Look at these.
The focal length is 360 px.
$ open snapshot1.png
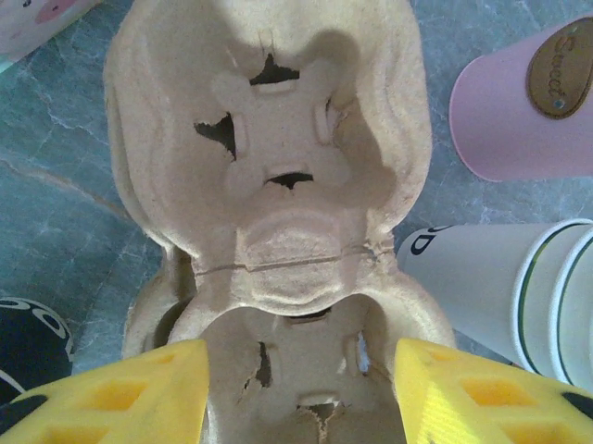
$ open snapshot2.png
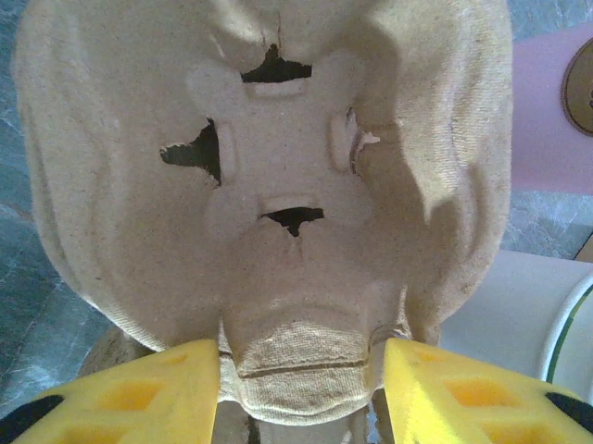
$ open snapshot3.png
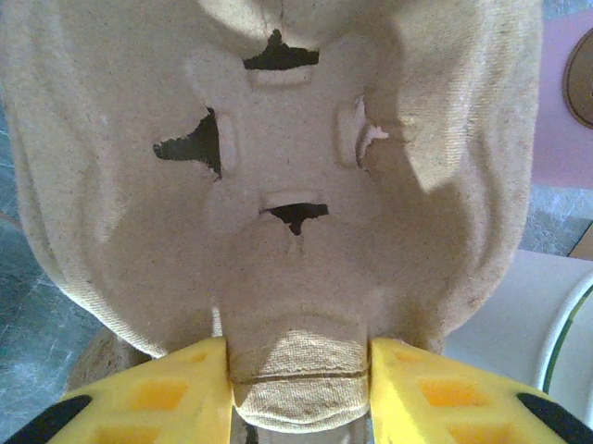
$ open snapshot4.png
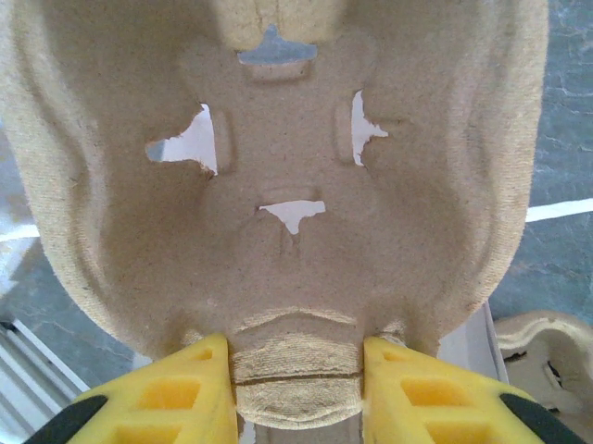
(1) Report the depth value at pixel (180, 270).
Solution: 9.9 centimetres.
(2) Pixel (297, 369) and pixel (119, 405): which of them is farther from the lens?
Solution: Pixel (297, 369).
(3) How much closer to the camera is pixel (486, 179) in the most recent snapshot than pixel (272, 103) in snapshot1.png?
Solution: 8.6 centimetres.
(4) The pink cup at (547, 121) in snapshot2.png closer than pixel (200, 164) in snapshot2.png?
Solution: No.
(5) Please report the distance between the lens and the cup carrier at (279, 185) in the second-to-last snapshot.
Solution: 11.0 centimetres.
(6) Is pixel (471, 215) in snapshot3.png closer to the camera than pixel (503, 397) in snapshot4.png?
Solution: No.
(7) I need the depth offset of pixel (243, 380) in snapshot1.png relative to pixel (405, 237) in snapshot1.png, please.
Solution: -12.6 centimetres.
